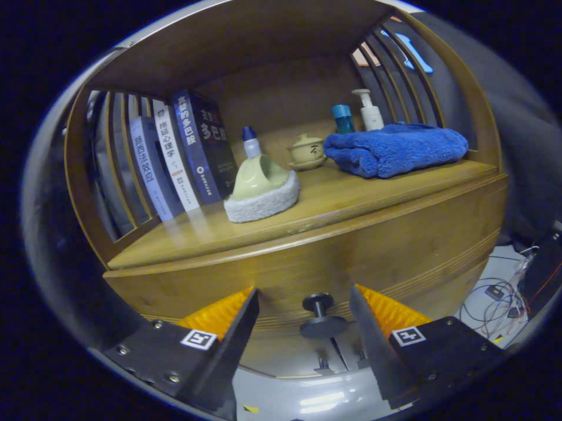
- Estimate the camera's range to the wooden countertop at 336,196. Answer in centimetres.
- 16.8cm.
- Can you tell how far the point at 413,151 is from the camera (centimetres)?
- 15.3cm.
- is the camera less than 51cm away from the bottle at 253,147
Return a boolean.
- True
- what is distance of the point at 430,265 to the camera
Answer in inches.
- 5.2in.
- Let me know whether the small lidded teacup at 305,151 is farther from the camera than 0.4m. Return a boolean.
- False
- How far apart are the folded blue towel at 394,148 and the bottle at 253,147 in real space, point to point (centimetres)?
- 27.6cm.
